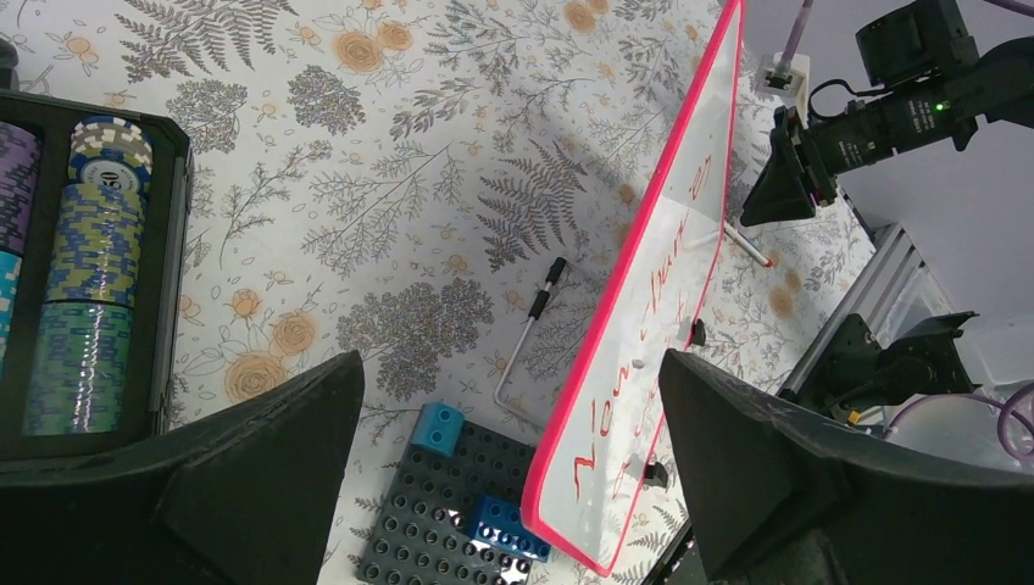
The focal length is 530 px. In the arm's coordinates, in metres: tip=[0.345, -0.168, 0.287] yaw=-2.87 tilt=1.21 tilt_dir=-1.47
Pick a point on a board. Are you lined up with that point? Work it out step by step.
Board: pixel (601, 433)
Going straight down, the gripper lands at: (357, 421)
Error right in the image ≈ 0.098 m
Error up in the image ≈ -0.013 m
Image right, in the arm's axes = (cos(yaw), sin(yaw)) = (cos(-2.87), sin(-2.87)) = (-0.963, -0.268)
Image up, in the arm's axes = (-sin(yaw), cos(yaw)) = (0.268, -0.963)
Move = error right × image right + error up × image up = 0.098 × (-0.963, -0.268) + (-0.013) × (0.268, -0.963) = (-0.098, -0.014) m
Target = tip + move = (0.345, -0.168) + (-0.098, -0.014) = (0.247, -0.182) m
Distance to move = √((-0.098)² + (-0.014)²) = 0.099 m
Lined up (within 0.02 m)? 0.099 ≥ 0.02, so no
